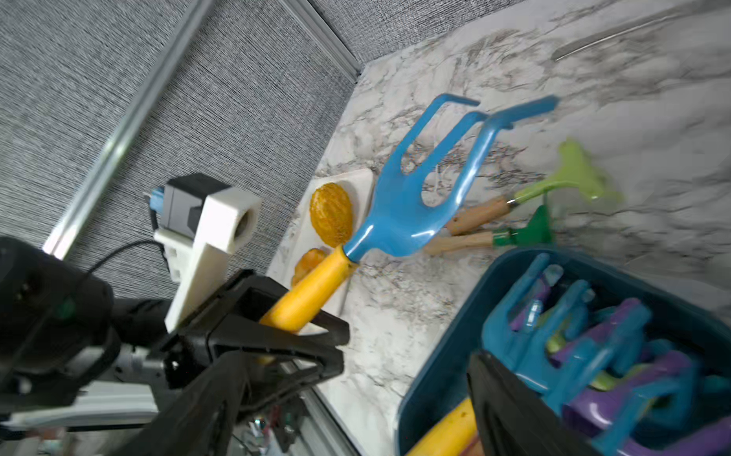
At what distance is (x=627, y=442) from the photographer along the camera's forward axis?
0.182 metres

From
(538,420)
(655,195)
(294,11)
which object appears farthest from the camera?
(294,11)

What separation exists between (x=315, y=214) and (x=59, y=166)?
49.5cm

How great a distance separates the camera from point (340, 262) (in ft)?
0.551

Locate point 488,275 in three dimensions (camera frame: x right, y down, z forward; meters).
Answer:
(0.122, 0.044, 0.269)

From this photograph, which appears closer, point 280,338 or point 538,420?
point 538,420

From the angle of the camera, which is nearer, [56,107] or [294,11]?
[56,107]

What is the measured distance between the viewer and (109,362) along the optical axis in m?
0.168

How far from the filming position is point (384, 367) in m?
0.382

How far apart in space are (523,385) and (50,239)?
0.760m

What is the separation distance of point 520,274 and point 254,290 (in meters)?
0.257

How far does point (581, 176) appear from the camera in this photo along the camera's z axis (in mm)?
284

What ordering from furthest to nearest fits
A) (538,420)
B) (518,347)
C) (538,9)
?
(538,9) → (518,347) → (538,420)

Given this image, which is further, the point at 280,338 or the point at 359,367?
the point at 359,367

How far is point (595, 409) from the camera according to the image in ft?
0.629

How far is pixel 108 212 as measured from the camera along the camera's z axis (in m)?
0.544

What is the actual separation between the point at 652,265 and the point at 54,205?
896 millimetres

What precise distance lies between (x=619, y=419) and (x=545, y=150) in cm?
28.0

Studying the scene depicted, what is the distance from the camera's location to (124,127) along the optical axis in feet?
1.688

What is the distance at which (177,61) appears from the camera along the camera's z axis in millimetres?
556

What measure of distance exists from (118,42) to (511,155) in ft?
2.475

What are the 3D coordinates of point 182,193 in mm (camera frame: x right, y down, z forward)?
(-107, -19, 150)

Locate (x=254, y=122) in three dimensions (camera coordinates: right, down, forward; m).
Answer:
(-0.308, -0.272, 0.709)
